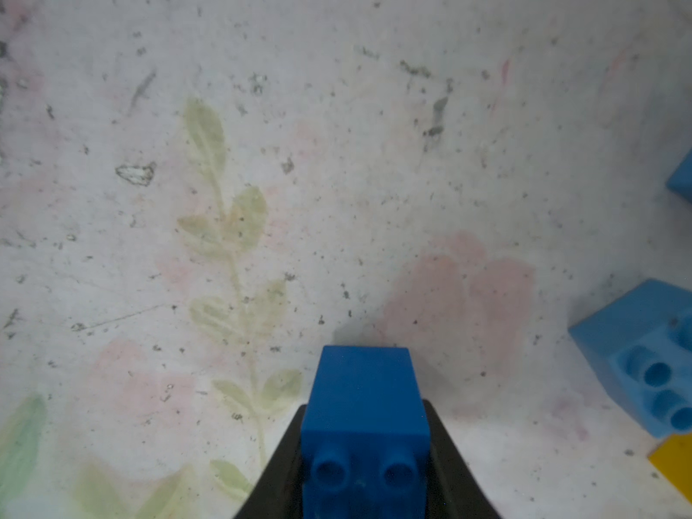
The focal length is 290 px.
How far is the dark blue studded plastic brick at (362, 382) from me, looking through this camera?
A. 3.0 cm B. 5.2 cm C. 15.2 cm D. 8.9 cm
D.
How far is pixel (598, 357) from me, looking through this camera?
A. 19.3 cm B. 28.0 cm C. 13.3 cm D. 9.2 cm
D.
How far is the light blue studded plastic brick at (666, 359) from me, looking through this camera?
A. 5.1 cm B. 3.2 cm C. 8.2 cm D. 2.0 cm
C.
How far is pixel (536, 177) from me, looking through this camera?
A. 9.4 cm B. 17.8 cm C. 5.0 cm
A.
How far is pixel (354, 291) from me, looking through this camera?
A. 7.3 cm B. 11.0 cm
B.
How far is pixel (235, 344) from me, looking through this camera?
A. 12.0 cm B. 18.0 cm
A.
